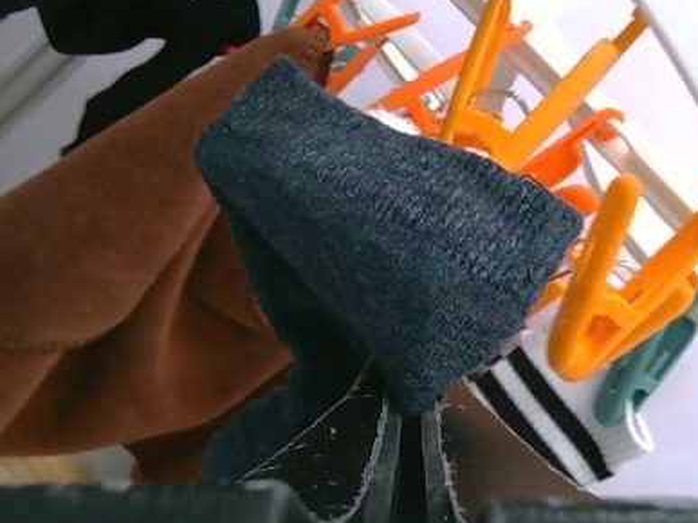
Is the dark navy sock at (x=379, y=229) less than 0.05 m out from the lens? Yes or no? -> No.
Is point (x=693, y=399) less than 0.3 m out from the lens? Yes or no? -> No.
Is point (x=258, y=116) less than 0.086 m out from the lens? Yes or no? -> No.
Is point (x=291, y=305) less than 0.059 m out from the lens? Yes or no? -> No.
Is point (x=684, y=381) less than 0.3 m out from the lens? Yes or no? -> No.
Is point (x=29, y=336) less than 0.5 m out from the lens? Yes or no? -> Yes.
